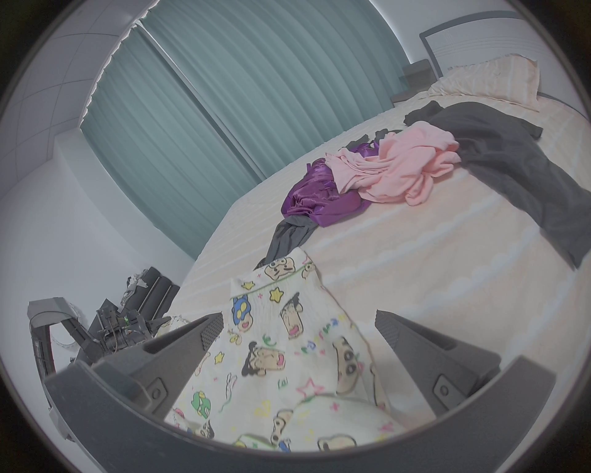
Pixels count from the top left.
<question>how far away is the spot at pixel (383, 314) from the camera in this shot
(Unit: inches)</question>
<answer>3.1 in.</answer>
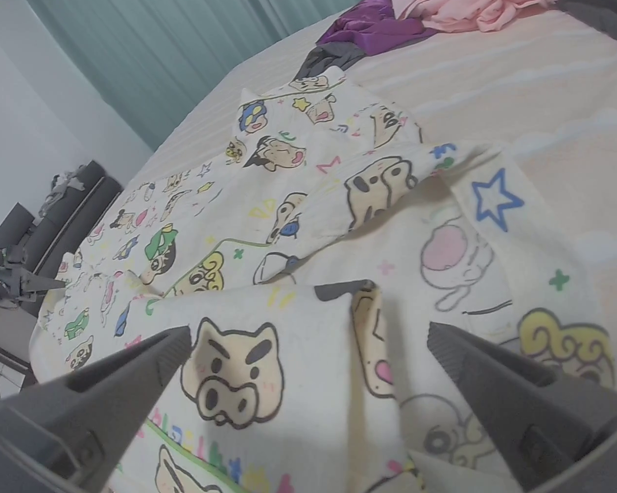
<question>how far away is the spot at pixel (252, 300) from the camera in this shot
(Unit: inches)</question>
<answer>3.9 in.</answer>
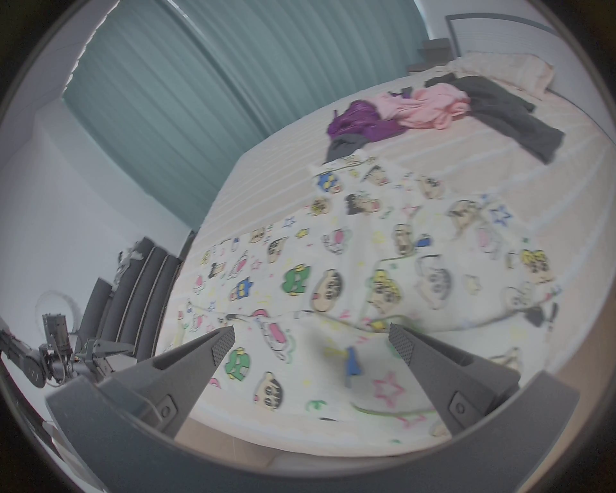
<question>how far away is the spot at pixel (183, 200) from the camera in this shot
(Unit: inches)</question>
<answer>65.1 in.</answer>
